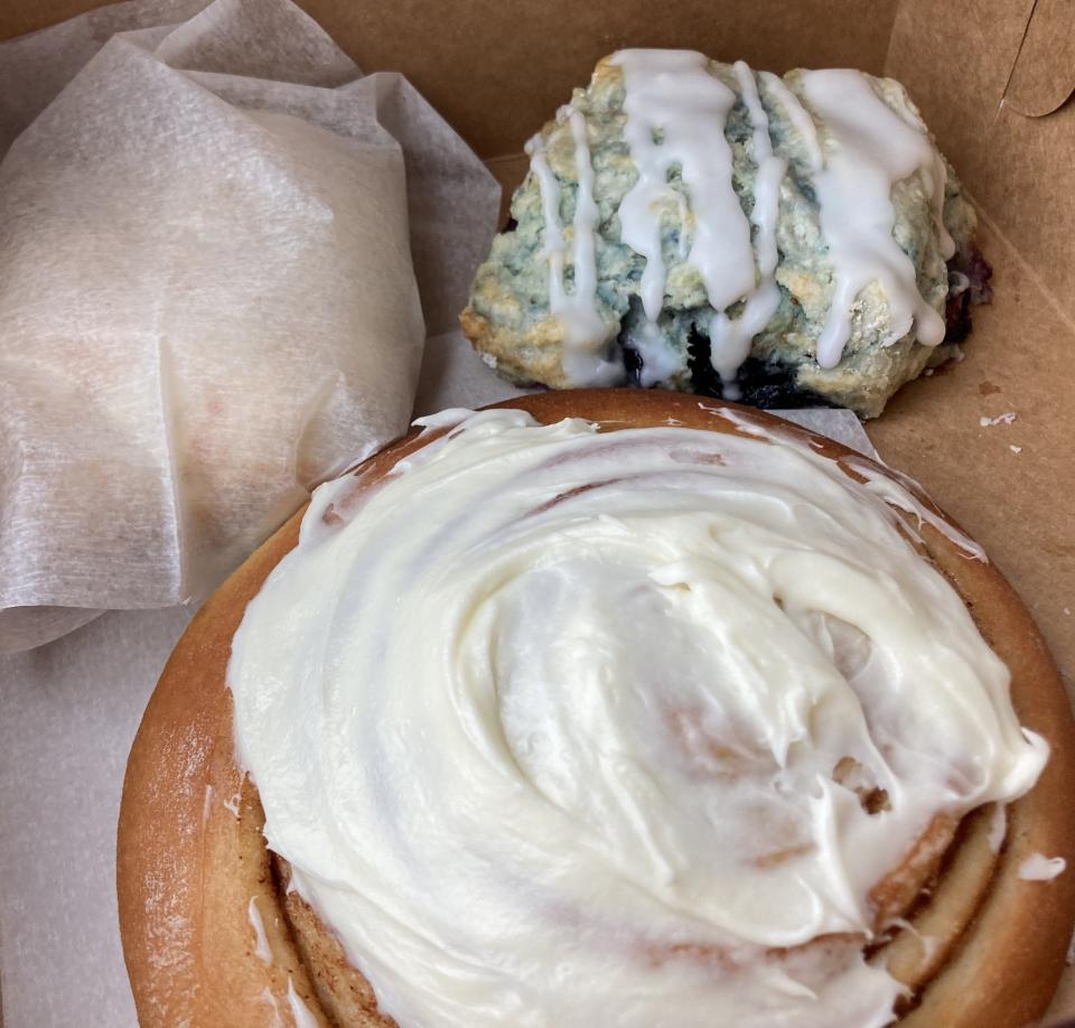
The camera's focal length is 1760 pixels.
The baked pastry near [729, 239] has a depth from the camera of 0.334 m.
At full length, the baked pastry near [729, 239] measures close to 0.093 m.
